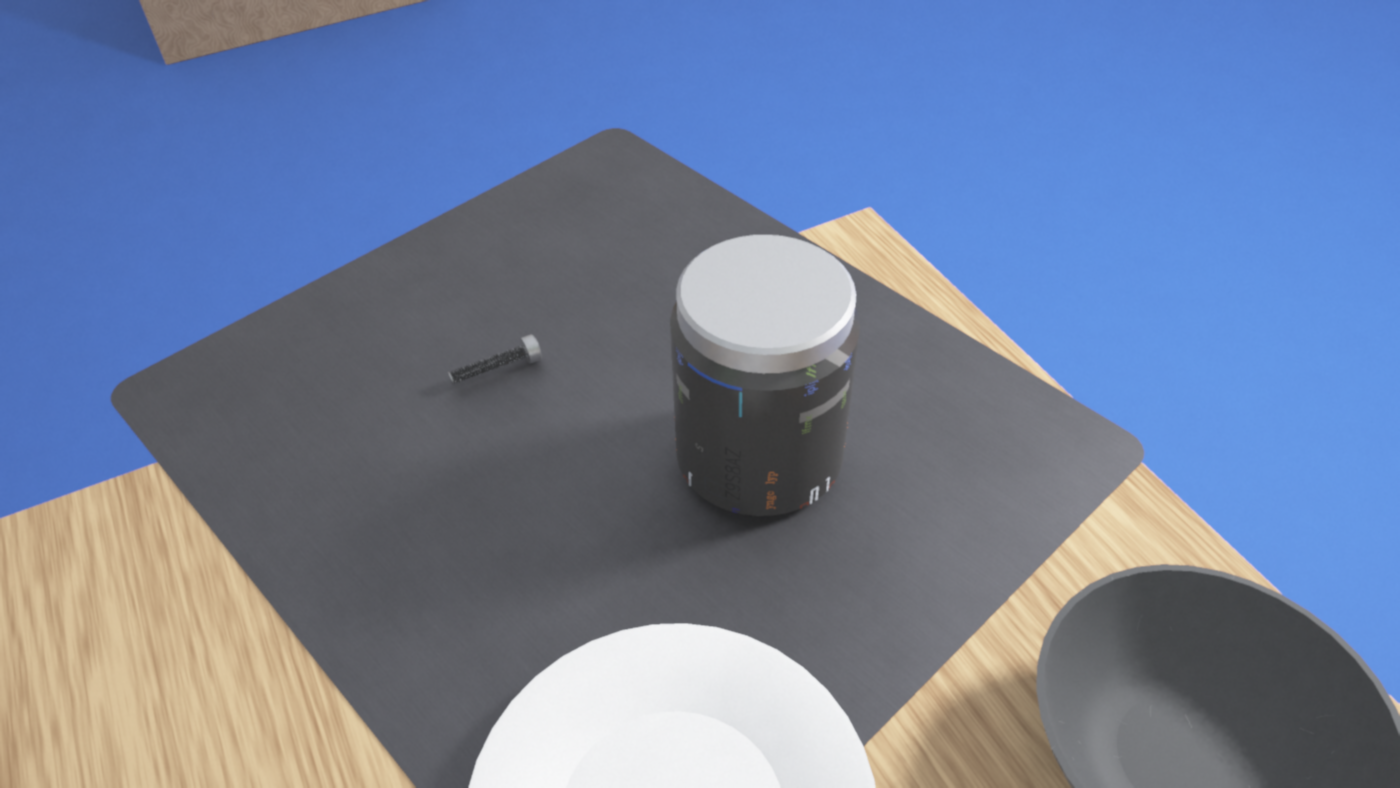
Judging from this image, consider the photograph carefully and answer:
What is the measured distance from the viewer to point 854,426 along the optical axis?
568mm

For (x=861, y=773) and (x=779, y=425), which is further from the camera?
(x=779, y=425)

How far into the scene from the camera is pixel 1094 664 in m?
0.456

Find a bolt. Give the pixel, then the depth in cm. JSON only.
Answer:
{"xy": [501, 359], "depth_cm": 59.3}

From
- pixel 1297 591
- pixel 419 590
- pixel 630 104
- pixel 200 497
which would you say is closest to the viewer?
pixel 419 590

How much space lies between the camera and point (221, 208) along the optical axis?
1.713 meters

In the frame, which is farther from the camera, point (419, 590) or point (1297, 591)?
point (1297, 591)

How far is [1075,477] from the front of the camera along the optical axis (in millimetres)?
543

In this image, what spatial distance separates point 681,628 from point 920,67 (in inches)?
67.42

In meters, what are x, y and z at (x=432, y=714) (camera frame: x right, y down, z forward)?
(-0.115, 0.137, 0.460)

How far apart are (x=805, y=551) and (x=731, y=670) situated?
0.080 m

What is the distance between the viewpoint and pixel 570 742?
0.442 meters

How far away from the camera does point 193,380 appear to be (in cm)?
59.9

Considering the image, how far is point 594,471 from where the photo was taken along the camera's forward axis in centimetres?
55.0

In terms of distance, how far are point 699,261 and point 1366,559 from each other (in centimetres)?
109.1

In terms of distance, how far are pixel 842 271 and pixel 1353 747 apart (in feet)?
0.912

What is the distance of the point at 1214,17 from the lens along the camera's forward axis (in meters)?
2.084

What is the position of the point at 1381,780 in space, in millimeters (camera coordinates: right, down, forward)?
(255, 145, 402)
